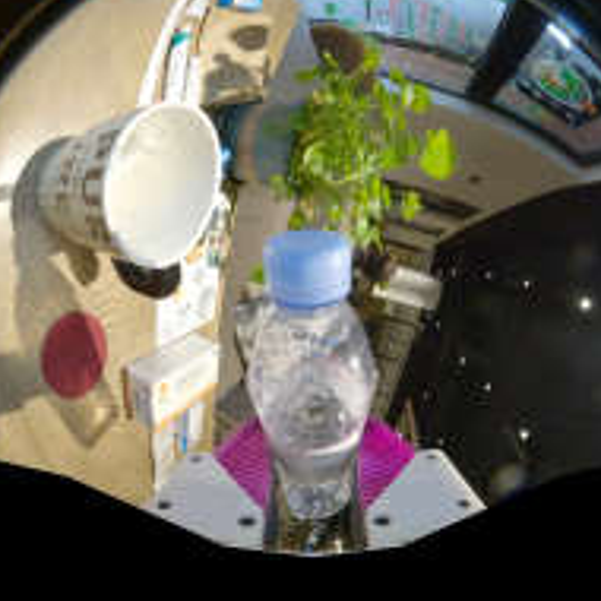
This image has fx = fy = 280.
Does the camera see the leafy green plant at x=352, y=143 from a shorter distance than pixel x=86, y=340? no
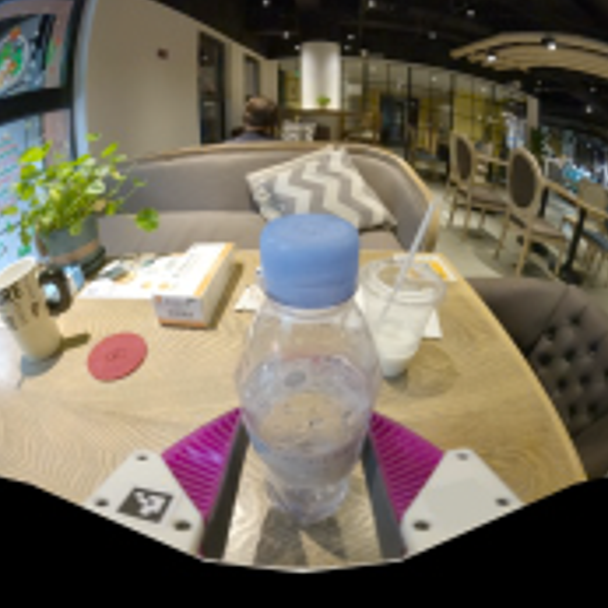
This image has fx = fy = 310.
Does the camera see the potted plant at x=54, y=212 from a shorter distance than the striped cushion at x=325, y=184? yes
